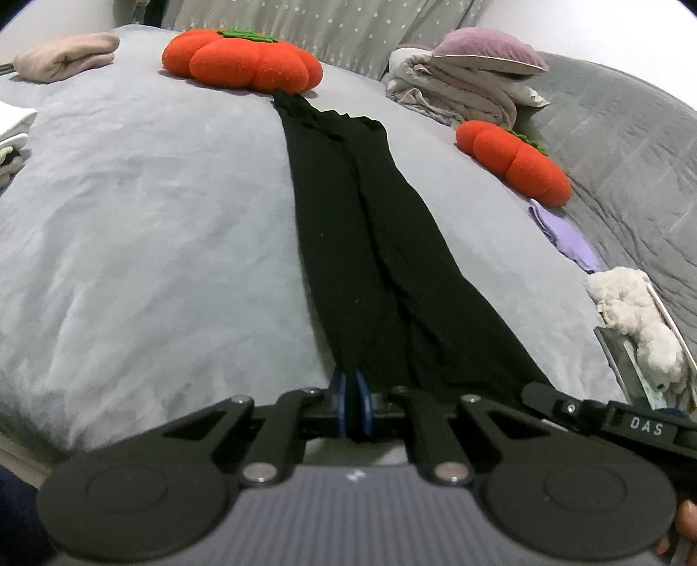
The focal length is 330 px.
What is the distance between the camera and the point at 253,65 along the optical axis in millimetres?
484

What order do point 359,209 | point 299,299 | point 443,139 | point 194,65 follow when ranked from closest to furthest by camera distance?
point 299,299, point 359,209, point 194,65, point 443,139

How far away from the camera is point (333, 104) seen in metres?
0.665

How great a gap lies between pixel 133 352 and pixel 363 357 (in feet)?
0.441

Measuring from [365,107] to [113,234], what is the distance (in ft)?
2.531

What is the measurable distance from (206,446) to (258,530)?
0.029 metres

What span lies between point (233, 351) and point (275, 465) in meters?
0.127

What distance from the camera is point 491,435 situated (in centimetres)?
7.1

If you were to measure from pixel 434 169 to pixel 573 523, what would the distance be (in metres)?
0.621

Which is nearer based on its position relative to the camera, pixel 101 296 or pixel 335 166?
pixel 101 296

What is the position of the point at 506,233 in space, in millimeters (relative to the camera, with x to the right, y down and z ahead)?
(254, -113, 499)

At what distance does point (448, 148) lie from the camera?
31.09 inches

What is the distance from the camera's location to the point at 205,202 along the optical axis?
0.829ft

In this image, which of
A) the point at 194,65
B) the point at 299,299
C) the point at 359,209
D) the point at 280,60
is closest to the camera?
the point at 299,299

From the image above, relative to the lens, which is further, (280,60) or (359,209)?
(280,60)

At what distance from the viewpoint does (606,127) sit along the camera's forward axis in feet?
2.521

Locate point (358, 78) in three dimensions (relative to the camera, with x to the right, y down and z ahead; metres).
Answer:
(0.014, -0.999, 1.217)

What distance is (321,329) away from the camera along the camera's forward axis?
0.702ft

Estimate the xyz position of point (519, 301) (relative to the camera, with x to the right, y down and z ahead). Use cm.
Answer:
(19.7, 0.0, 35.8)

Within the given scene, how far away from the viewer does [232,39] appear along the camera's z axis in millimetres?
473

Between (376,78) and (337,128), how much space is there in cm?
225.4

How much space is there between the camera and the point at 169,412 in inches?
5.44

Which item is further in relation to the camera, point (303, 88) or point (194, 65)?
point (303, 88)
